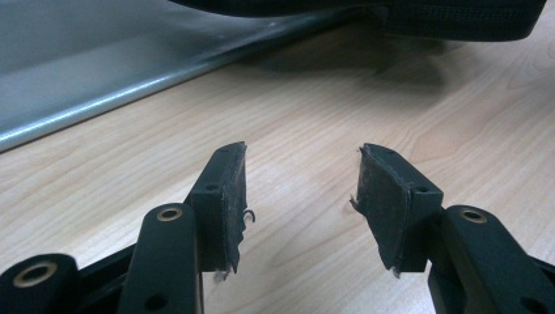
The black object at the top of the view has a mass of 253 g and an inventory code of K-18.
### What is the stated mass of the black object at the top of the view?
253 g

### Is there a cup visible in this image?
No, there is no cup visible.

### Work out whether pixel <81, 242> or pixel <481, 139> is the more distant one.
pixel <481, 139>

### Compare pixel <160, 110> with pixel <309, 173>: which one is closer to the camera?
pixel <309, 173>

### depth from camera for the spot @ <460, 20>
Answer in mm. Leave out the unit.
152

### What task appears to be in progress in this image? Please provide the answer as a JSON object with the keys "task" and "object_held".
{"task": "unclear; possibly approaching or moving near a black object", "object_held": null}

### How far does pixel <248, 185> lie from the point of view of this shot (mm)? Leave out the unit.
170

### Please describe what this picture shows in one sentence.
The picture shows the two worn black jaws of an open gripper above a light wood-grain surface, with a smooth grey object at the upper left and part of a black object at the top.

